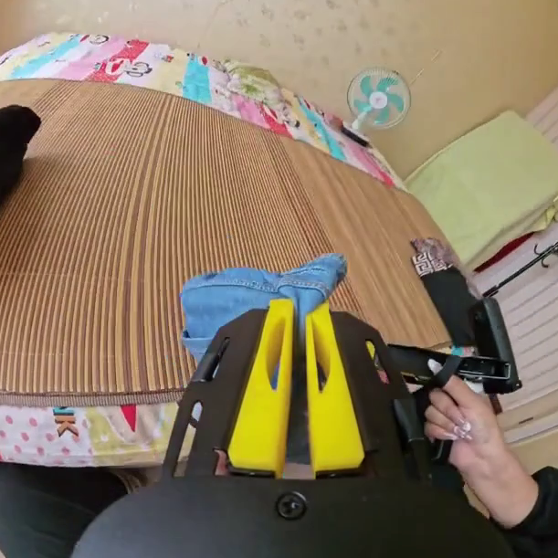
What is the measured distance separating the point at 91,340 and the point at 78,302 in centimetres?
5.3

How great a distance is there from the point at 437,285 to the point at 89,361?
0.906m

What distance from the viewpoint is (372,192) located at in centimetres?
98.0

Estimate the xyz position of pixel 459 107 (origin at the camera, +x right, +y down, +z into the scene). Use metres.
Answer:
(1.365, -1.409, 1.462)

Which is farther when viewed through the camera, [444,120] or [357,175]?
[444,120]

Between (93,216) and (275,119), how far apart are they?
87.7cm

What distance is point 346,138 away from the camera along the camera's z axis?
1.308 metres

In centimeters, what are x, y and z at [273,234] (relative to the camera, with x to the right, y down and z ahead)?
(-1.2, -9.4, 53.4)

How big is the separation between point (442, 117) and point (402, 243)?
1603mm

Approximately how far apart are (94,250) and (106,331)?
125mm

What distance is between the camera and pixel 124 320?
0.291 metres

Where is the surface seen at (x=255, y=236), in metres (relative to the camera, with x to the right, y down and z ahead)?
(-0.047, -0.082, 0.500)

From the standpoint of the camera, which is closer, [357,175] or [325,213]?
[325,213]

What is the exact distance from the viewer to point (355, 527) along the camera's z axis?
35mm

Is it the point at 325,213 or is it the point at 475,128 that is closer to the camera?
the point at 325,213

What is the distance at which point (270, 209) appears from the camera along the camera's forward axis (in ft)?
1.902

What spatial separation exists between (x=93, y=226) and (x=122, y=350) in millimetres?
203

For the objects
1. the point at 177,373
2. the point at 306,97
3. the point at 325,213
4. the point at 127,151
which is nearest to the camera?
the point at 177,373

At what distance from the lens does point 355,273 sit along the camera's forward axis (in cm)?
59.7

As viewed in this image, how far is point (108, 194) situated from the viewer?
379 millimetres

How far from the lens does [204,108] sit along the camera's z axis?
734mm

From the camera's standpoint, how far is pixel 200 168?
543 millimetres

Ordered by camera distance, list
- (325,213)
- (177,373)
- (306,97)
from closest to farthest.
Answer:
(177,373) → (325,213) → (306,97)
